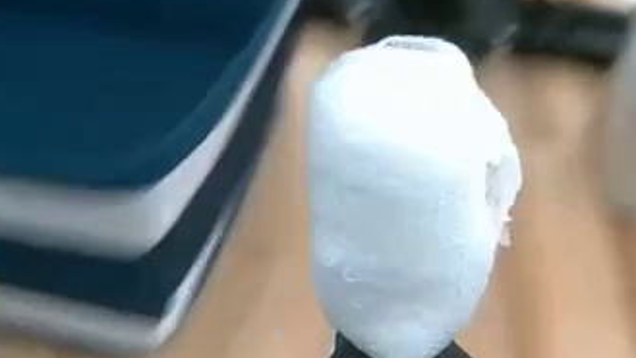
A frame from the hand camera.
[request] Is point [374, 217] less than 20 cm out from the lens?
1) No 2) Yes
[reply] 2) Yes
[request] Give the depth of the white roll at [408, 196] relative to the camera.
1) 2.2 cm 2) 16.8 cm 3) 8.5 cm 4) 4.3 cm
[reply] 3) 8.5 cm
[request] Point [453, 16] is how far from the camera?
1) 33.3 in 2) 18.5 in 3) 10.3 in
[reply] 2) 18.5 in
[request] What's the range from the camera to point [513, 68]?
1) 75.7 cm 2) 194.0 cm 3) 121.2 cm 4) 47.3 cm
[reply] 4) 47.3 cm
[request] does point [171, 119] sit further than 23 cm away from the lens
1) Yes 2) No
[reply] 1) Yes
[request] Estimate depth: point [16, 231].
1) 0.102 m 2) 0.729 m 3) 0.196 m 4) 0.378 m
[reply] 3) 0.196 m
